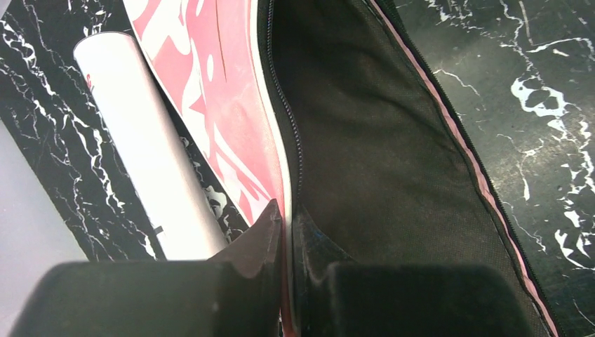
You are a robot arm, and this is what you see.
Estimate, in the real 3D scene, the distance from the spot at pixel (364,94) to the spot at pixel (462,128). ~88 millimeters
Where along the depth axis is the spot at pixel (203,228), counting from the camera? ~296 millimeters
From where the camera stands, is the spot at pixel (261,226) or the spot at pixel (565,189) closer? the spot at pixel (261,226)
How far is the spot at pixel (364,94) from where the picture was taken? ~258 millimeters
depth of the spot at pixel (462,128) ~257 millimeters
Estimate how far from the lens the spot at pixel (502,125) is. ~249 millimeters
